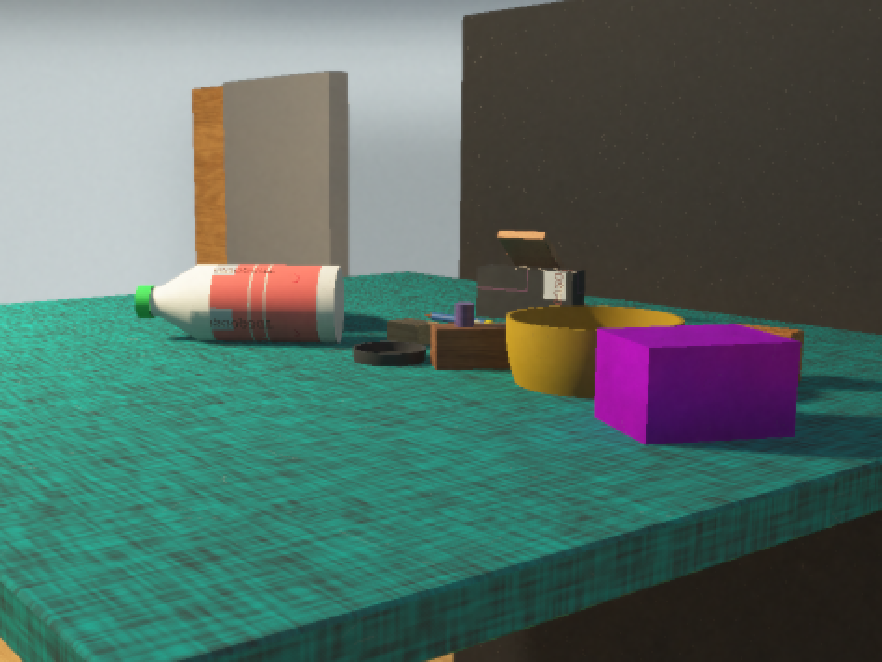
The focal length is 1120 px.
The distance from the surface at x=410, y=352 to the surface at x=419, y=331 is 5.0 centimeters.
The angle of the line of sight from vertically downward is 81 degrees.
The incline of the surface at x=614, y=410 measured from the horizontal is 90 degrees.
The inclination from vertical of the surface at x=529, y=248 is 51 degrees.
